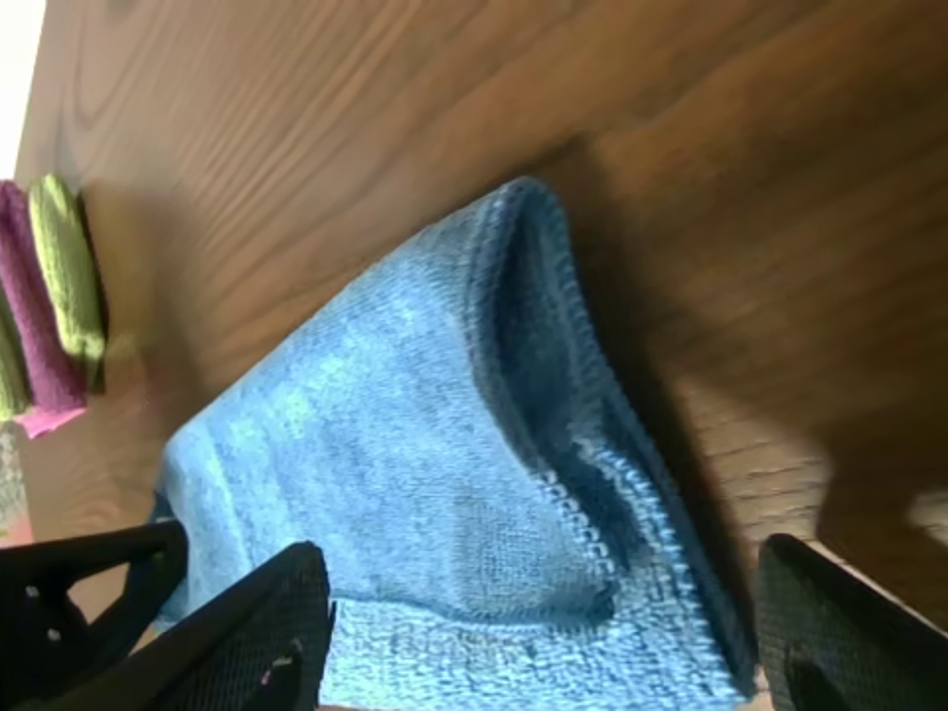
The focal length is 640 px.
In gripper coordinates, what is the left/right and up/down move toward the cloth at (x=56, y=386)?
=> left by 31.0 centimeters, then down by 12.0 centimeters
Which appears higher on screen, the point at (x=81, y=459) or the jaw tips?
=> the point at (x=81, y=459)
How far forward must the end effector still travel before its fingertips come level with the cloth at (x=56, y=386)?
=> 29.2 centimeters
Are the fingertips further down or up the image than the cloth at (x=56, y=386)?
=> down
